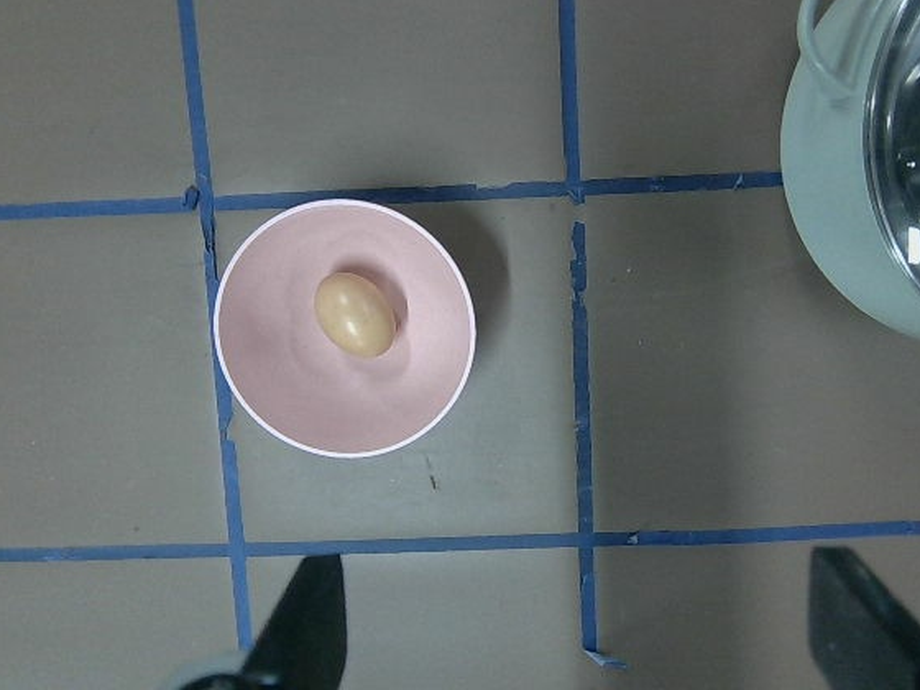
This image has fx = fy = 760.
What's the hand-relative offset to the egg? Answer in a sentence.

Along the gripper's own axes, the egg is offset from the fingertips by 4.4 in left, 0.7 in up and 12.3 in forward.

